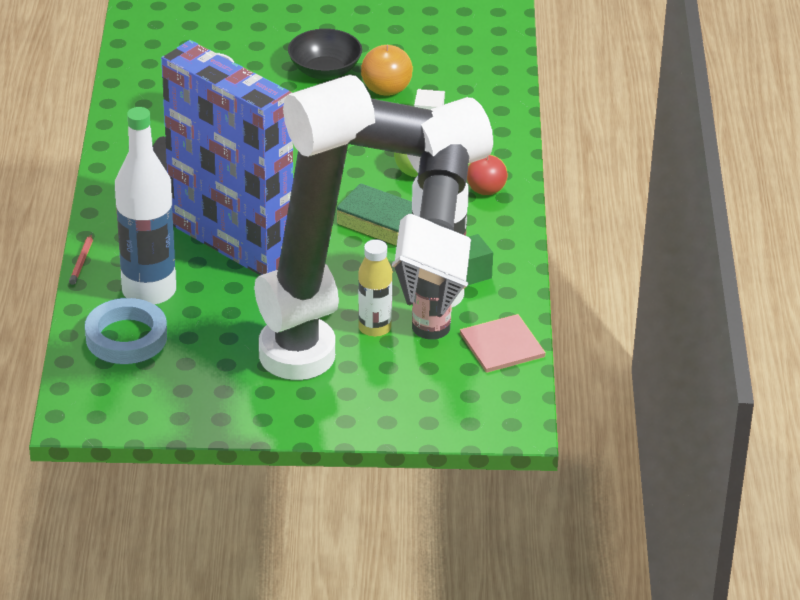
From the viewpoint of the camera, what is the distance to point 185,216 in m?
3.73

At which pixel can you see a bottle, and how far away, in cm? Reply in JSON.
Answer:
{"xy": [144, 217], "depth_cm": 352.3}

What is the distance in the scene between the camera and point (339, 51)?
409.2 centimetres

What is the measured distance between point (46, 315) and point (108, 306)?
1.39 m

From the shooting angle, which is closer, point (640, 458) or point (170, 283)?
point (170, 283)

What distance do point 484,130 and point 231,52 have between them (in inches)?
38.41

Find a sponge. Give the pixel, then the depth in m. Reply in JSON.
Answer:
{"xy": [373, 212], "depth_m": 3.740}

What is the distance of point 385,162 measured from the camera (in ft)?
12.75

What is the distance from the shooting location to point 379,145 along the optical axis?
3.20 meters

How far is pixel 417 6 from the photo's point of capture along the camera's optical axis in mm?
4217

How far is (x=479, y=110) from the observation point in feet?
10.59

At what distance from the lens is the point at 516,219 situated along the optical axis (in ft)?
12.42

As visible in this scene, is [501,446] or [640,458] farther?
[640,458]

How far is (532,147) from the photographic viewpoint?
12.868ft

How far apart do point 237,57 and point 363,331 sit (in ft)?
2.30

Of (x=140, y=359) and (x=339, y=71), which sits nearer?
(x=140, y=359)

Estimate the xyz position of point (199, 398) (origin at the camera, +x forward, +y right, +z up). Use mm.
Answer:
(3472, -269, -132)

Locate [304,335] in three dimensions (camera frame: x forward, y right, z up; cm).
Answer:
(348.0, -12.8, -4.8)

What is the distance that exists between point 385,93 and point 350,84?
2.722 feet
